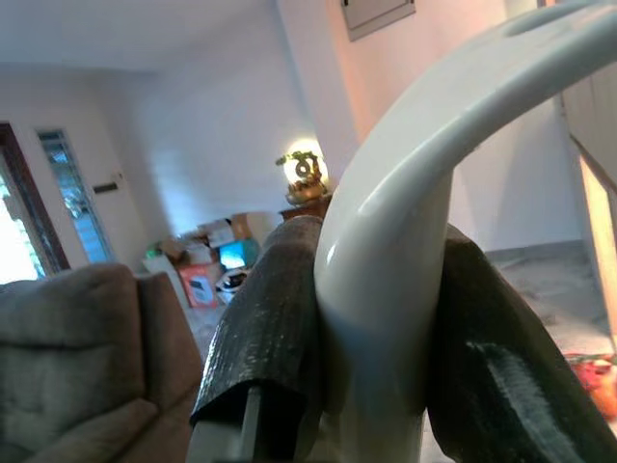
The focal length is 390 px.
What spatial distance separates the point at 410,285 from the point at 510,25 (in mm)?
56

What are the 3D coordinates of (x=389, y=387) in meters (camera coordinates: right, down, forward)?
(0.014, 0.027, 0.065)

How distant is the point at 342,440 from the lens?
0.07m

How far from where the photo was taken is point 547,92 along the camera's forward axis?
0.224ft

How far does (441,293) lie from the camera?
63 mm

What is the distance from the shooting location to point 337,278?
5.9 cm

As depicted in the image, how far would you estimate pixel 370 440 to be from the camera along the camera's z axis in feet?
0.24

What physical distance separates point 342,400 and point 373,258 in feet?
0.09

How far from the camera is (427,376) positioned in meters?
0.07

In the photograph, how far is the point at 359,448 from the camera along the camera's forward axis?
0.243 feet

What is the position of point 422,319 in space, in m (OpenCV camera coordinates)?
(0.018, 0.015, 0.061)

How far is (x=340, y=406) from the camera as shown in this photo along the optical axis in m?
0.07

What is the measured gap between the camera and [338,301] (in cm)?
6.0

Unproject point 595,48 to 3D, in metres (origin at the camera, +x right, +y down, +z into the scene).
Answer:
(0.048, -0.029, 0.065)
